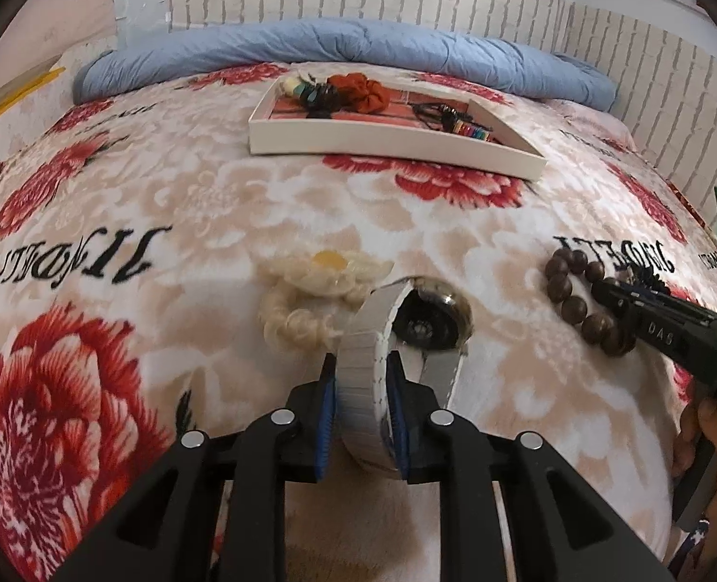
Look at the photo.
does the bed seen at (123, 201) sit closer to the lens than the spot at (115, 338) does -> No.
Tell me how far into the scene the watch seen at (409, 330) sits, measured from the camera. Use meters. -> Approx. 0.129 meters.
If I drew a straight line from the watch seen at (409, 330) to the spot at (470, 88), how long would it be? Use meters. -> Approx. 0.798 meters.
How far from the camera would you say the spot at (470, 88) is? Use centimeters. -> Approx. 61.9 centimeters.
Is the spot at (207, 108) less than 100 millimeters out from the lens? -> No.
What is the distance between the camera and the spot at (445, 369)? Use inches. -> Approx. 5.0 inches.
